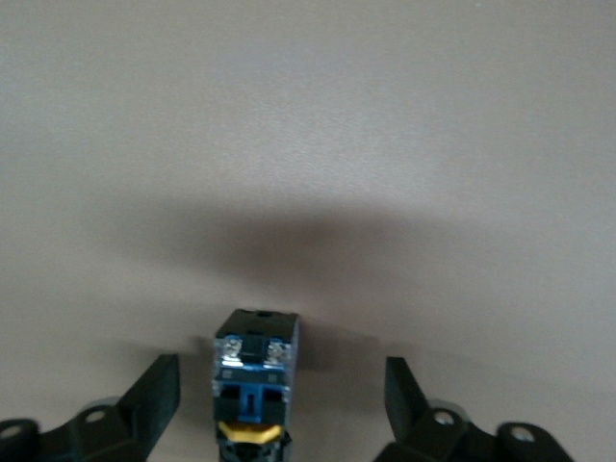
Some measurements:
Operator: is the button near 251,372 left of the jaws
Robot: Yes
